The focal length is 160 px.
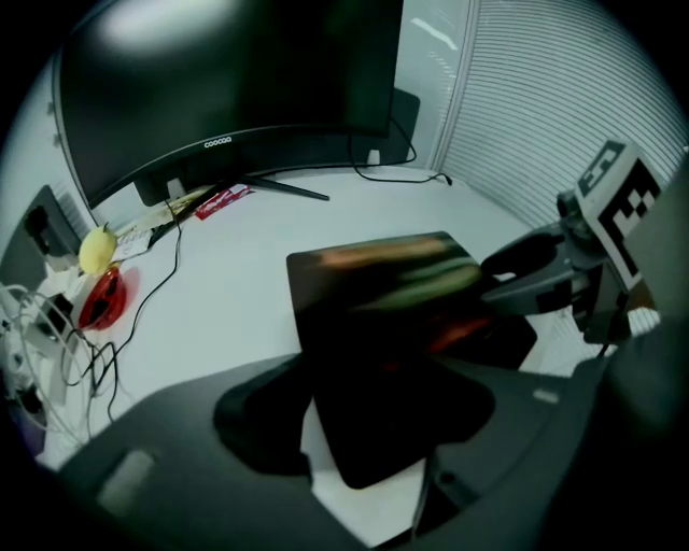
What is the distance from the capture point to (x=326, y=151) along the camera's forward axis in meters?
0.354

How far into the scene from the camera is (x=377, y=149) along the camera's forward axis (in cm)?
40.8

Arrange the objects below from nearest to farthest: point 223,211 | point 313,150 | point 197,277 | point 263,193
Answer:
point 197,277 → point 223,211 → point 263,193 → point 313,150

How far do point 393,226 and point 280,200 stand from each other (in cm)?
17.8

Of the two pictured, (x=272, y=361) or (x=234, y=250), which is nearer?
(x=272, y=361)

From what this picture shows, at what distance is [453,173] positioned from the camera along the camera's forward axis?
1.891 ft

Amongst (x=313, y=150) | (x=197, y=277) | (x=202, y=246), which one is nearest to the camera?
(x=197, y=277)

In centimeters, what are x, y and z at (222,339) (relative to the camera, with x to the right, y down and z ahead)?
(-9.3, 4.8, 9.7)

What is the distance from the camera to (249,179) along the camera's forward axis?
0.821 ft

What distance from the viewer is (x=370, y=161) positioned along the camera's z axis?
410 millimetres

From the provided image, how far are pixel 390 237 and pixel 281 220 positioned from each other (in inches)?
5.66

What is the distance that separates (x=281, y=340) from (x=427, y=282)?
0.468 feet

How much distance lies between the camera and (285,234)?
181 millimetres

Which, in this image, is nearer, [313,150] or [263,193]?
[263,193]

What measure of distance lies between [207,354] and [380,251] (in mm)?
185

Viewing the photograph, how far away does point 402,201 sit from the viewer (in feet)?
0.950

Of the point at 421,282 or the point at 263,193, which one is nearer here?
the point at 421,282

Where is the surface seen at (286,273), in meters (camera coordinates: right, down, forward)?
(-0.058, 0.000, 0.146)

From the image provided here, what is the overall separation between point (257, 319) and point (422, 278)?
155 millimetres

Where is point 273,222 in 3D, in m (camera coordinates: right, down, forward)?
(-0.096, -0.067, 0.193)

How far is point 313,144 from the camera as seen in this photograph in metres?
0.327

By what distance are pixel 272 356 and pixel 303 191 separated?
0.244 meters

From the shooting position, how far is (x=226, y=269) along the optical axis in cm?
13.5
